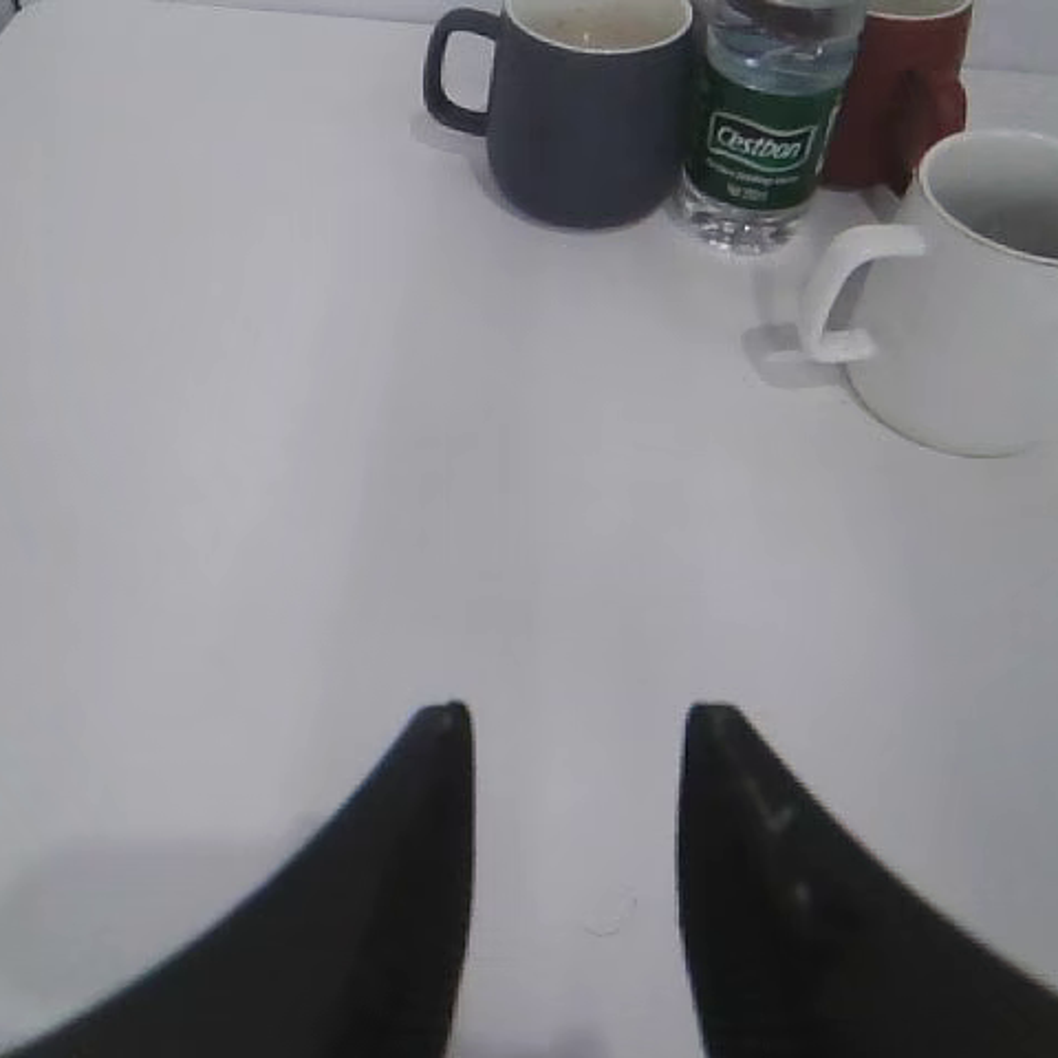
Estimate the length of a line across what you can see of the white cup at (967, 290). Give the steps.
True size: about 11.6 cm
Opposite edges: (895, 427), (1048, 137)
Apparent size = sqrt((1048 - 895)^2 + (427 - 137)^2) = 328 px
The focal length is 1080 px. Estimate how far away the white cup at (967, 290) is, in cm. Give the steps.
Depth = focal length * true size / apparent size = 1080 * 11.6 / 328 = 38.2 cm
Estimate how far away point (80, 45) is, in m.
0.56
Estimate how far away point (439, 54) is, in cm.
48.5
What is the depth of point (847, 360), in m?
0.41
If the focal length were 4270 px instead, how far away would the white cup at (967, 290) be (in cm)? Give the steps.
Depth = focal length * true size / apparent size = 4270 * 11.6 / 328 = 151.0 cm
